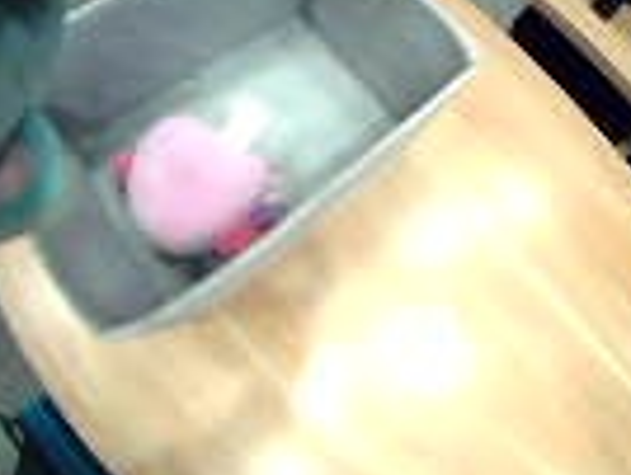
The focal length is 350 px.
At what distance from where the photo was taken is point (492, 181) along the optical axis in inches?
15.83

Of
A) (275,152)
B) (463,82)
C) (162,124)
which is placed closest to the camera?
(463,82)

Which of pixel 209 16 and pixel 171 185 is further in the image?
pixel 209 16

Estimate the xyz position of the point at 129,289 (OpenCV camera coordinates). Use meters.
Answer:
(-0.156, 0.051, 0.295)

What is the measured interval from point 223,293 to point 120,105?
8.93 inches

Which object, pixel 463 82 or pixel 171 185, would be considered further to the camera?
pixel 171 185

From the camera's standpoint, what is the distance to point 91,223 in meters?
0.300

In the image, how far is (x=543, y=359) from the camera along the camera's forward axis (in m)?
0.376

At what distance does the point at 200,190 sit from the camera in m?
0.274

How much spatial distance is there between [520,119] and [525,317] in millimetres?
259

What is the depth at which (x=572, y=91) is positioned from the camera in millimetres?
709

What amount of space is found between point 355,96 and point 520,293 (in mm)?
304

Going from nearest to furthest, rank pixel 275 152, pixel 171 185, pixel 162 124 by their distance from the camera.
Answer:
pixel 171 185, pixel 162 124, pixel 275 152

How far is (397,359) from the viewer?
36.5 centimetres

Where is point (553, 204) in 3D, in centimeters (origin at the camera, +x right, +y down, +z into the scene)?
(30.6, -2.4, 40.5)

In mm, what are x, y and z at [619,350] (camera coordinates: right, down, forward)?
(390, 189, 385)

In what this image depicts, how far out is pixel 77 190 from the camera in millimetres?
306

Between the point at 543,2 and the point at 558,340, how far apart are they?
0.484 metres

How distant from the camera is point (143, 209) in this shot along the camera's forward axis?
10.89 inches

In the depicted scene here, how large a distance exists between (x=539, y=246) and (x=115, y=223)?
47.8 centimetres

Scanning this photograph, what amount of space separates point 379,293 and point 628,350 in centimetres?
37.3

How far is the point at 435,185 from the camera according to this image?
0.394 metres

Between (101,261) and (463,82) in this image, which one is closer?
(463,82)
